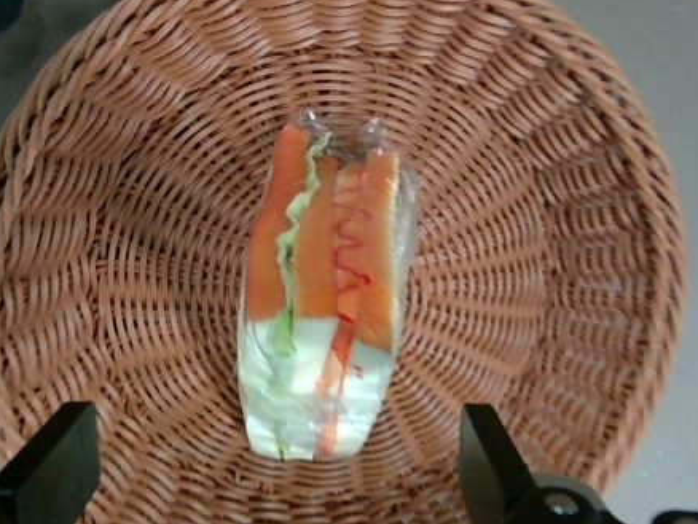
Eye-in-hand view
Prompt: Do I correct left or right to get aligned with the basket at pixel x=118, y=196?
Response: It's left for the basket at pixel x=118, y=196.

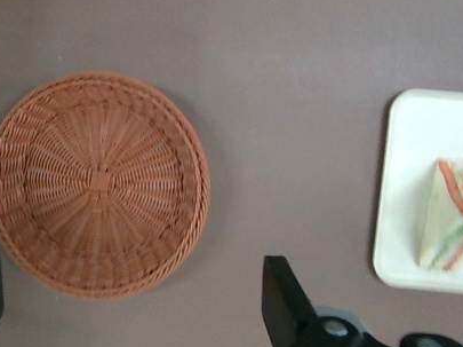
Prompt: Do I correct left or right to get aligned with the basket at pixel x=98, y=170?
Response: It's left for the basket at pixel x=98, y=170.

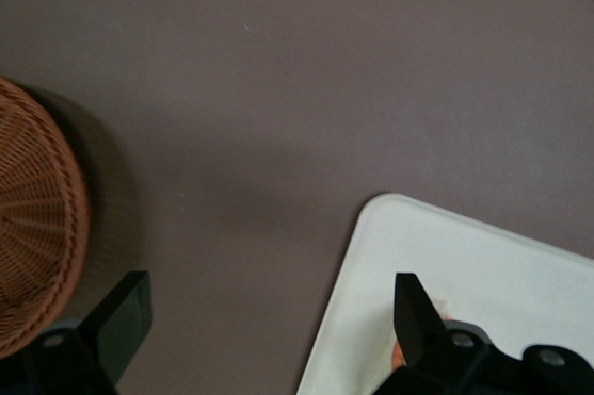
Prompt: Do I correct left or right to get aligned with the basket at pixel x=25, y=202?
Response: It's left for the basket at pixel x=25, y=202.

